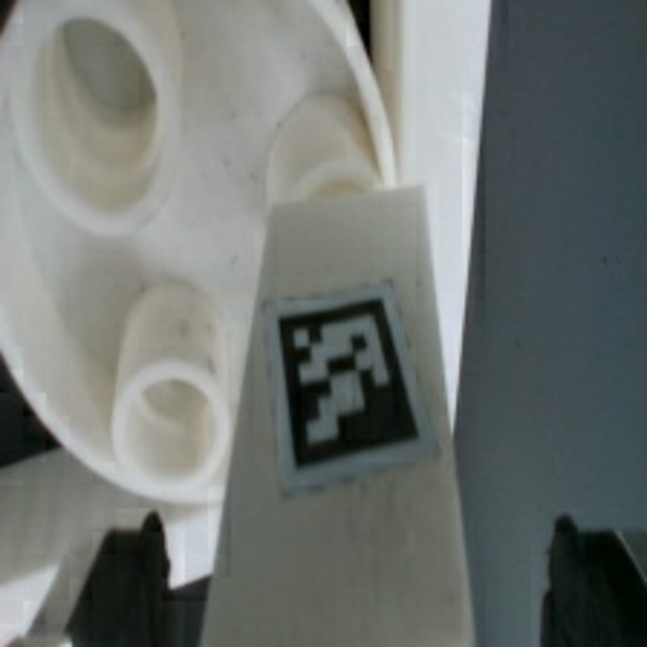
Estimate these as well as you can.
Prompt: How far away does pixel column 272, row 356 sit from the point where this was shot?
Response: 8.0 cm

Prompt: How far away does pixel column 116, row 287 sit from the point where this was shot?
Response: 13.6 cm

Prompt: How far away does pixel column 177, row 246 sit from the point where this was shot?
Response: 13.6 cm

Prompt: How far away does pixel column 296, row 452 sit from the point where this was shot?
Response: 7.2 cm

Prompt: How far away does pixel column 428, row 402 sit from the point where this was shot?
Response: 7.6 cm

